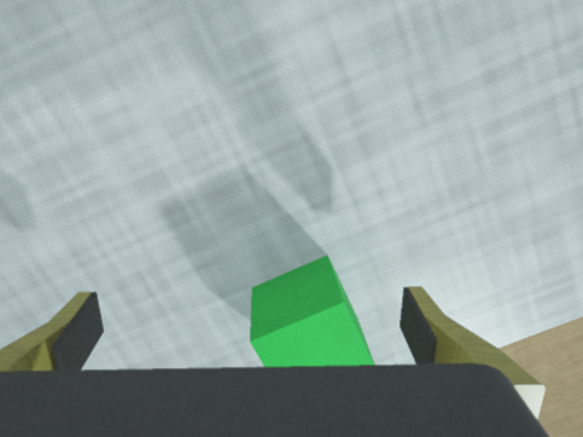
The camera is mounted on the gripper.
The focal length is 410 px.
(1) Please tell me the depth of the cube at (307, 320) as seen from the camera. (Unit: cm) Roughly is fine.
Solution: 15 centimetres
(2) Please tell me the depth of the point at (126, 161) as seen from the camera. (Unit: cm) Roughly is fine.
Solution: 16 centimetres
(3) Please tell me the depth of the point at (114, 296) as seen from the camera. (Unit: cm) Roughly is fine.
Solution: 18 centimetres
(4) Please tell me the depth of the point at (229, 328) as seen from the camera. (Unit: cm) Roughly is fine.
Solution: 19 centimetres
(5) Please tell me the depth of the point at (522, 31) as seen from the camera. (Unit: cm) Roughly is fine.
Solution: 15 centimetres
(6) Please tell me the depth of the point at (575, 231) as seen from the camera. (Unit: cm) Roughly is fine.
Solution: 18 centimetres
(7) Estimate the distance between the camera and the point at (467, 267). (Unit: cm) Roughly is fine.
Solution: 18 centimetres
